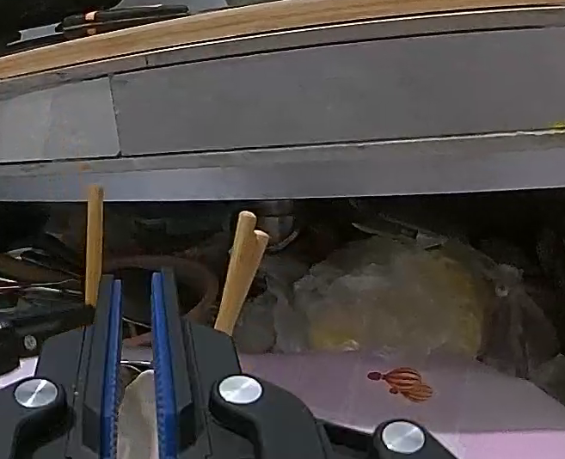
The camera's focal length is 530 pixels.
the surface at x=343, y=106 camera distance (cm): 29.4
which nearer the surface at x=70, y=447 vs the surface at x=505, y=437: surface at x=70, y=447
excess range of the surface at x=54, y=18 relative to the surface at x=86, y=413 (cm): 51.2
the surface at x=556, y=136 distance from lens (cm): 26.6
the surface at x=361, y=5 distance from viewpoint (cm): 28.8
